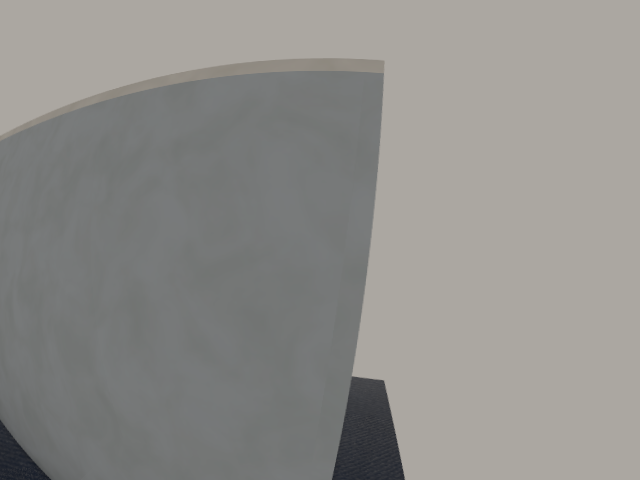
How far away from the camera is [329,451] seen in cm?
81.0

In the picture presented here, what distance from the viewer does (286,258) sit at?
0.956 meters

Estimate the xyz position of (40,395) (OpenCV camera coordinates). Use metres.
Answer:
(-1.756, 0.977, 1.033)

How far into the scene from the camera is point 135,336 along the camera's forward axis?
99.1 cm

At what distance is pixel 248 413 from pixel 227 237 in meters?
0.632

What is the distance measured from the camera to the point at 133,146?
1.177 meters

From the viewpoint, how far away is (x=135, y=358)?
0.974m

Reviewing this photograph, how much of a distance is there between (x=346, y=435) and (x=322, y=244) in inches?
127.16

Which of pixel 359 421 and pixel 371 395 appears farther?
pixel 371 395

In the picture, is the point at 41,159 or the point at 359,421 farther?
the point at 359,421

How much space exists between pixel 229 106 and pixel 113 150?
2.292 ft

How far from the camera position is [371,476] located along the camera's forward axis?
2.163 metres

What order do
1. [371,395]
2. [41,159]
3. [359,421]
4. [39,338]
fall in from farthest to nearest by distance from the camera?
[371,395] → [359,421] → [41,159] → [39,338]

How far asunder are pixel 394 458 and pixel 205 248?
3.085 meters

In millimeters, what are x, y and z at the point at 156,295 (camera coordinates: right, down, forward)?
(-641, 217, 1007)

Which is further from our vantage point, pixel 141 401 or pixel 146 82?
pixel 146 82

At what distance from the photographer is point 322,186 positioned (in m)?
0.984

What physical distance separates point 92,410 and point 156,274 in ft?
2.844

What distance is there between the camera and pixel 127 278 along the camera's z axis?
1044mm

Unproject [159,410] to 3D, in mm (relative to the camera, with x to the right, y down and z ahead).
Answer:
(-651, 692, 919)

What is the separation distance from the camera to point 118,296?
1037 millimetres

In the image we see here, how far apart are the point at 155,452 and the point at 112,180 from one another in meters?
1.281

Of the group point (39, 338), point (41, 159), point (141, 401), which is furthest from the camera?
point (41, 159)
